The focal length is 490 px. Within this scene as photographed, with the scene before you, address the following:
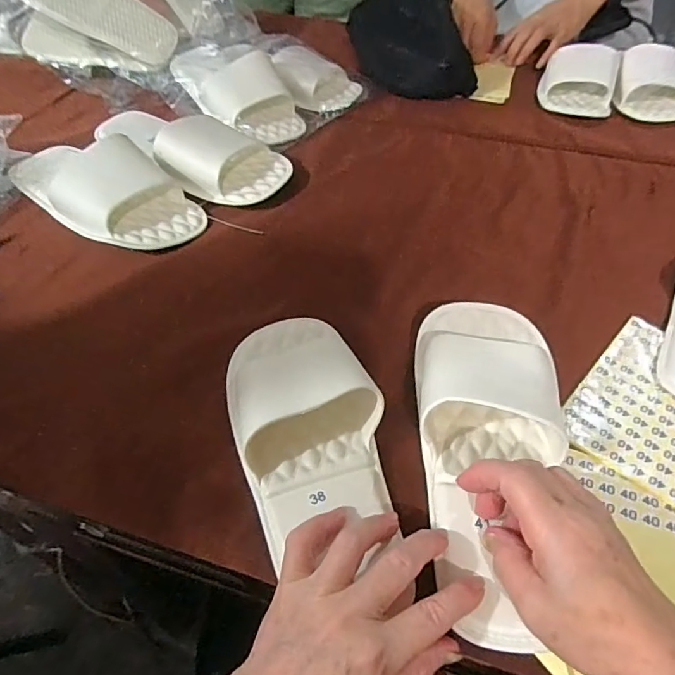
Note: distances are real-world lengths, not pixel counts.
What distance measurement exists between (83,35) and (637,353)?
808mm

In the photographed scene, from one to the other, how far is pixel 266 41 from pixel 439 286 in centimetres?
52.6

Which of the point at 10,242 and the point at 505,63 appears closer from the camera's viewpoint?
the point at 10,242

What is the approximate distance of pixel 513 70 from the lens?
798 mm

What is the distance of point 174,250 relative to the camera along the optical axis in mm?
503

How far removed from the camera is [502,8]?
0.896m

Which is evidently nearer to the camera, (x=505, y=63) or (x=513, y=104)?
(x=513, y=104)

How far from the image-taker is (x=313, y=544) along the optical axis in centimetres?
27.5

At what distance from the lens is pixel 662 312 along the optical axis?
44.2cm

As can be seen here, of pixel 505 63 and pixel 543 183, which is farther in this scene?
pixel 505 63

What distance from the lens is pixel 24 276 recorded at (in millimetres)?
480

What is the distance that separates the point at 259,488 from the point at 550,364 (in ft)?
0.748

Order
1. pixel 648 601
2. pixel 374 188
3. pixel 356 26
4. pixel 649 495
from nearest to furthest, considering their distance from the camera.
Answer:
1. pixel 648 601
2. pixel 649 495
3. pixel 374 188
4. pixel 356 26

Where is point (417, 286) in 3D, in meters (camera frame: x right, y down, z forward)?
(0.077, -0.047, 0.478)

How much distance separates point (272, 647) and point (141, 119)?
25.44 inches

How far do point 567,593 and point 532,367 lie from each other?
159mm

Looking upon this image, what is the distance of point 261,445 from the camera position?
338 mm

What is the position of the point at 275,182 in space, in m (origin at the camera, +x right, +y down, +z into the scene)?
(-0.069, -0.170, 0.562)

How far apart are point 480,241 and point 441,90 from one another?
338 mm

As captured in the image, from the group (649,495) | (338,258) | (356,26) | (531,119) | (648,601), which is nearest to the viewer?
(648,601)

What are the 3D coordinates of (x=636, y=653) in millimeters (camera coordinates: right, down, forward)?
(130, 138, 204)

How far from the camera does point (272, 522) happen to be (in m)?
0.304

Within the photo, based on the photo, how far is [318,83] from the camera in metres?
0.709
